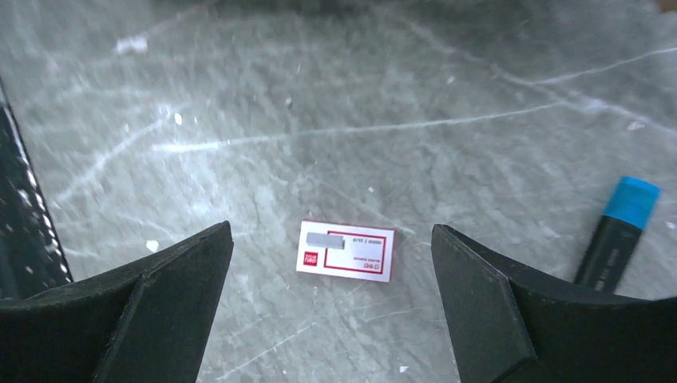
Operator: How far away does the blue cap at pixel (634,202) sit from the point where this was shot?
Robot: Approximately 9.4 inches.
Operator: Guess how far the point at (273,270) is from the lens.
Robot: Approximately 10.6 inches.
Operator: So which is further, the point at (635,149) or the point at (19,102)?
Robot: The point at (19,102).
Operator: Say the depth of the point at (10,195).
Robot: Approximately 11.5 inches.
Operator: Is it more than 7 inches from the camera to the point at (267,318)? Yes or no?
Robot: Yes.
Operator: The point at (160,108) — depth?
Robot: Approximately 11.5 inches.
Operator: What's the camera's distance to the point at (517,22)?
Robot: Approximately 10.8 inches.
